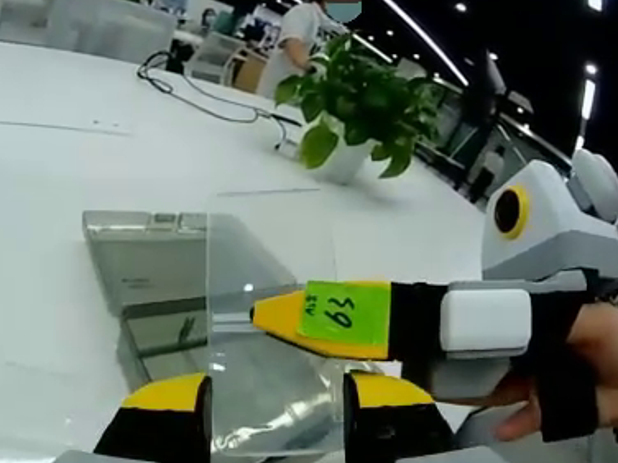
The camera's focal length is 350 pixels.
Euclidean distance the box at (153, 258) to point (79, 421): 14.2 centimetres.
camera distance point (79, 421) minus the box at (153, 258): -11.0 centimetres.
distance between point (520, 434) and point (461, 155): 215.1 centimetres.
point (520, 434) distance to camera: 11.8 centimetres.
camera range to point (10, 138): 30.3 centimetres.
